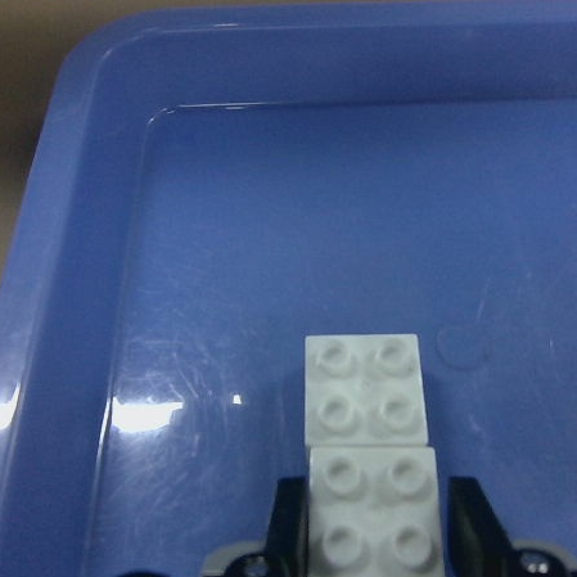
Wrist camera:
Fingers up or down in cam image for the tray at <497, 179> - up
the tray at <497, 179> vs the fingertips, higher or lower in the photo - higher
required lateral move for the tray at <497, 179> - right
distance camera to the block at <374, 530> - 6 in
